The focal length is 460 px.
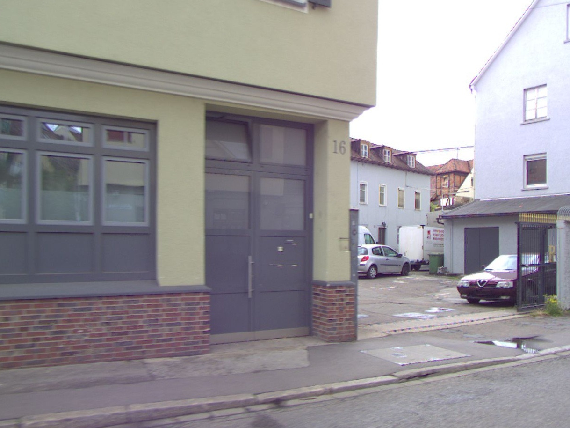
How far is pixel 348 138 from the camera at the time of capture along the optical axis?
748 centimetres

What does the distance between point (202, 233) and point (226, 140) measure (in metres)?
1.51

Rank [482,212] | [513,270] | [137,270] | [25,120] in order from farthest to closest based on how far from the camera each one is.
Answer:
[482,212] > [513,270] > [137,270] > [25,120]

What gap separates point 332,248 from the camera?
721 cm

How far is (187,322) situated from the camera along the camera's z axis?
597cm

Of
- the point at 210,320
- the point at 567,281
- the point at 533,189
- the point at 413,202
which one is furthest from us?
the point at 413,202

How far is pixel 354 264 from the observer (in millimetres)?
7494

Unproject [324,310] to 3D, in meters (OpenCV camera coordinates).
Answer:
(0.62, 1.44, 7.11)

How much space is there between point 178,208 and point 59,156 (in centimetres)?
162

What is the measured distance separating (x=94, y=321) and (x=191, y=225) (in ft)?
5.54

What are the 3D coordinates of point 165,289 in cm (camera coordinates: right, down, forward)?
(-154, 93, 586)

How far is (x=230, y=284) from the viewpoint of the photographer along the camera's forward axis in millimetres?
6725

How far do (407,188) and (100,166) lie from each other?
32575mm

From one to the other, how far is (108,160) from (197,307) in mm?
2228

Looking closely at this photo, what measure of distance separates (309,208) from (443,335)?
10.4 feet

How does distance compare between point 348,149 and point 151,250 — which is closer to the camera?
point 151,250

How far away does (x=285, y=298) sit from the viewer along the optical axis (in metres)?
7.20

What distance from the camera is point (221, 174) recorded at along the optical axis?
679cm

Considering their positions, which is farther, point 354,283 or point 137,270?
point 354,283

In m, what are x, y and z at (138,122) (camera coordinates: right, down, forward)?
(-1.91, -1.14, 6.01)

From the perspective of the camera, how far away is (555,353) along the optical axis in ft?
23.0

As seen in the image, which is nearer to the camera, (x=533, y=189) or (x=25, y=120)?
(x=25, y=120)

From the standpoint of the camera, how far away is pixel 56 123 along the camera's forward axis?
582 cm
